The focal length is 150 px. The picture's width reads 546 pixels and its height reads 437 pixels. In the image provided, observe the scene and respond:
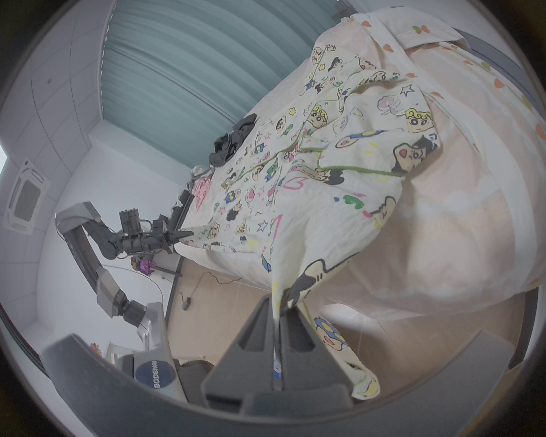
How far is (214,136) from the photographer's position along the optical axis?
1.881 meters

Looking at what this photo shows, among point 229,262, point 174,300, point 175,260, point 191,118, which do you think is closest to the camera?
point 229,262

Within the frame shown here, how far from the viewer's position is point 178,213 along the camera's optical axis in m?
2.409

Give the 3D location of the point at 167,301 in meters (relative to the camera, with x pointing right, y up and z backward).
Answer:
(-1.981, -1.540, -2.164)

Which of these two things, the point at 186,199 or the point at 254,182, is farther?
the point at 186,199

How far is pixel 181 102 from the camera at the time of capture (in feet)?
4.556

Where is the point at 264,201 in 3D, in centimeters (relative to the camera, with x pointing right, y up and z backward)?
(-1.6, 3.1, -27.0)

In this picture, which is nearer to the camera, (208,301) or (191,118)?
(208,301)

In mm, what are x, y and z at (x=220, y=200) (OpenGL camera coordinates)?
(-184, 65, -495)

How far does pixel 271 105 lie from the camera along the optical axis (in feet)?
2.192

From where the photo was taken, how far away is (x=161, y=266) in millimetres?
2226

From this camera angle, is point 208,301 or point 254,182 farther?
point 208,301

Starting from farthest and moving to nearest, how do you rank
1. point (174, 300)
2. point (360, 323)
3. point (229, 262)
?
1. point (174, 300)
2. point (360, 323)
3. point (229, 262)

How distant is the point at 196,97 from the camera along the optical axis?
1348 millimetres

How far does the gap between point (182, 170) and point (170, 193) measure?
48.8 cm

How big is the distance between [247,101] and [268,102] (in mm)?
868

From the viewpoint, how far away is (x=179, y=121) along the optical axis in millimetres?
1652

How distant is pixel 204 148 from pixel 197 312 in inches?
89.68

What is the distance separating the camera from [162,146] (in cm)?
209.0

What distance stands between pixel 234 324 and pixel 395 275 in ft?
3.551

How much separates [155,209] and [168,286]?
1.443 m

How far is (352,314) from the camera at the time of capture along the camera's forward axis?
0.423m

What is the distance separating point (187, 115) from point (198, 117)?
0.173 m
